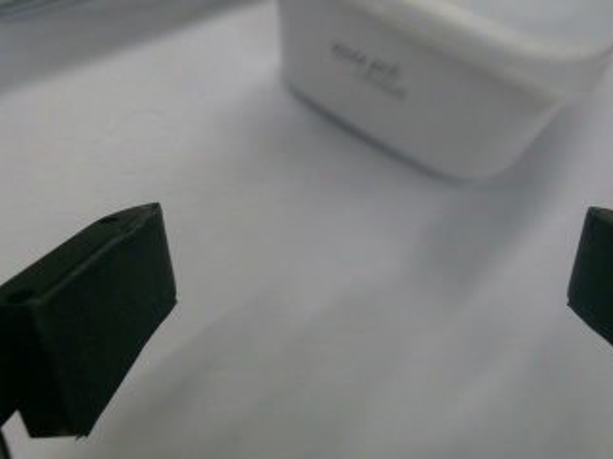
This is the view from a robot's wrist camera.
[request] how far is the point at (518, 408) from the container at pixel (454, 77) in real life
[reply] 94 millimeters
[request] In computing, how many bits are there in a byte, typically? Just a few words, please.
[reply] Eight bits
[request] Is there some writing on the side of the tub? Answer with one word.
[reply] Yes
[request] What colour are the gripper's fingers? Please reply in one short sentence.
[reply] The gripper's fingers are black.
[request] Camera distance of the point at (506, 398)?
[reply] 112 millimeters
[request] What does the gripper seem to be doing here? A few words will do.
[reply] Hovering open over a table
